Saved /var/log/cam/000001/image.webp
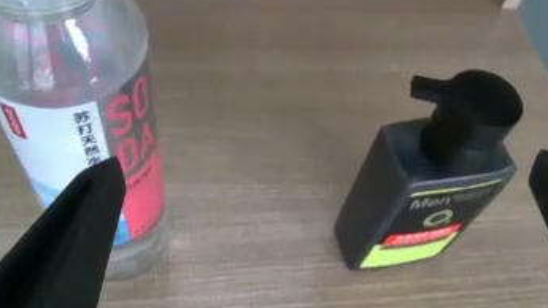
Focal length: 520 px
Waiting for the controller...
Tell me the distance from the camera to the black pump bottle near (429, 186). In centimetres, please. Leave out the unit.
22.8
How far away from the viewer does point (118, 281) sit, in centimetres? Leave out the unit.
28.1
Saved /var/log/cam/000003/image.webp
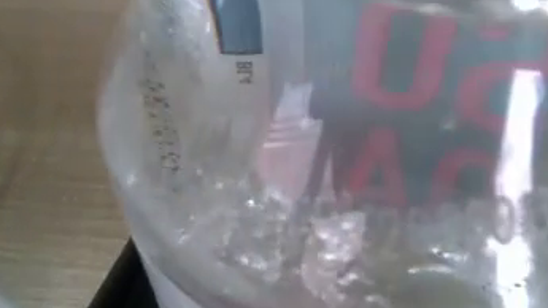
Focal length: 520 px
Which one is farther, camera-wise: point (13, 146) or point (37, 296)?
point (13, 146)
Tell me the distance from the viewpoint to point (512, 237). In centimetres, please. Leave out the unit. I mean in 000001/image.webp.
33.0
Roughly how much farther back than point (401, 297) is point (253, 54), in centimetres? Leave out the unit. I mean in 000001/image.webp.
9.4
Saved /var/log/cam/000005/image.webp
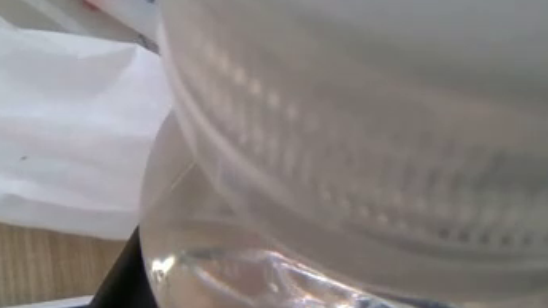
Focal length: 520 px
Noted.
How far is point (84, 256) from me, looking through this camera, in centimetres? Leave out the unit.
25.4
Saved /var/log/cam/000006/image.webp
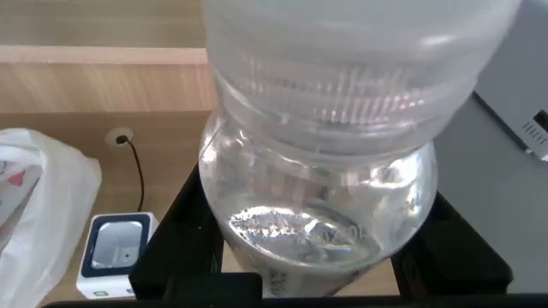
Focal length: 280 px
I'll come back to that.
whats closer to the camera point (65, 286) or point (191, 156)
point (65, 286)
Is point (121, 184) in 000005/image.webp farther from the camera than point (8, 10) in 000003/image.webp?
No.
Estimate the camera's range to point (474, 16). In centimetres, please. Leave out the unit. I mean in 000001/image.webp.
45.9
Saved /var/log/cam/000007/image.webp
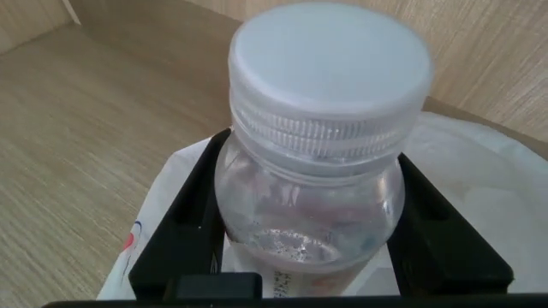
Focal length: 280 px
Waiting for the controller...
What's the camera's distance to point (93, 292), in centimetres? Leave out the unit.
21.2
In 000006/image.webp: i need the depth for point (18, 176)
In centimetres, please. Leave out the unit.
49.1
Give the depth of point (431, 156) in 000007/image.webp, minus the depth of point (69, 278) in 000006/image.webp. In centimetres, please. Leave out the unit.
-17.7
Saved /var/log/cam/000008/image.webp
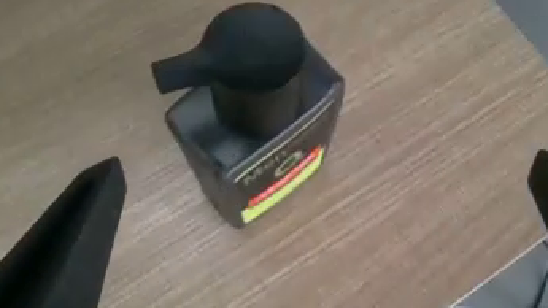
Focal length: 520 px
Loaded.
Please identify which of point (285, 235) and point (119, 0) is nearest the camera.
point (285, 235)
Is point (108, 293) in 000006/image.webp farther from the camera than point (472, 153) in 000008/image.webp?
Yes.
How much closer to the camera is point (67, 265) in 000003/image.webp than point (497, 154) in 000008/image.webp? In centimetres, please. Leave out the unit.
8.8
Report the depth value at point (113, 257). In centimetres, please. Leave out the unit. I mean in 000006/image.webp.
40.7
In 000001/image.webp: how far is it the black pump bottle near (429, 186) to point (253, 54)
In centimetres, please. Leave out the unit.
20.6
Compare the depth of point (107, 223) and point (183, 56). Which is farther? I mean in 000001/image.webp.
point (183, 56)
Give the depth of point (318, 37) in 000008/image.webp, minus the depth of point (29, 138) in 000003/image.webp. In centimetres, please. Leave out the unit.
6.5
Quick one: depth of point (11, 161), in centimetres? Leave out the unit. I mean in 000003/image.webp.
23.7
